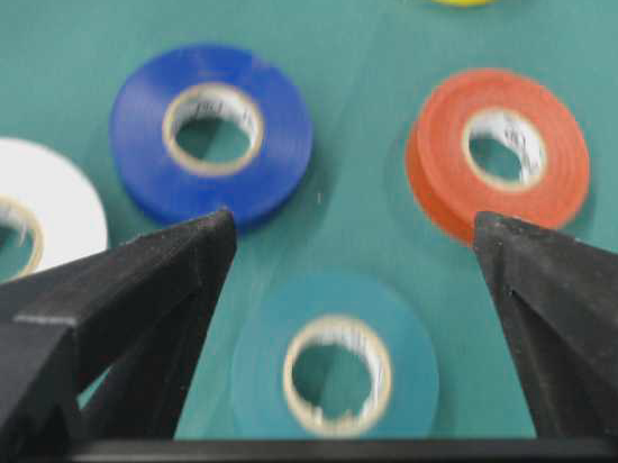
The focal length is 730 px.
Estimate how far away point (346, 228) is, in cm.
28.8
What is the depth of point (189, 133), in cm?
29.1
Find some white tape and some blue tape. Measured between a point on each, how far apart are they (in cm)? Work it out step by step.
White tape: at (51, 203), depth ~ 24.9 cm
Blue tape: at (173, 193), depth ~ 26.0 cm
Gap across the image ~ 4.0 cm
Depth gap = 26.0 - 24.9 = 1.1 cm
Straight-line distance = sqrt(gap across the image**2 + depth gap**2) = sqrt(4.0**2 + 1.1**2) = 4.1 cm
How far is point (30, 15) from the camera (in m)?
0.297
